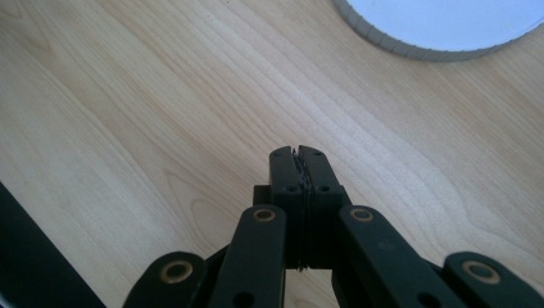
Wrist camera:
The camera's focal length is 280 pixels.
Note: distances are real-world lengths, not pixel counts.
A straight line from the spot at pixel 112,21 to the spot at pixel 501,137 would be 0.30 m long.
A straight line from the spot at pixel 39,275 to the spot at pixel 306,34 would be 0.27 m long.
A straight line from the spot at pixel 377,238 to the spot at pixel 139,184 would be 0.19 m long.
The spot at pixel 306,34 lies at roughly 0.20 m from the camera.
Of the spot at pixel 377,238 and the spot at pixel 501,137, the one farther from the camera is the spot at pixel 501,137.
The camera sees the spot at pixel 139,184 at a depth of 0.21 m.
The distance from the camera to the spot at pixel 291,71 is 0.20 m.
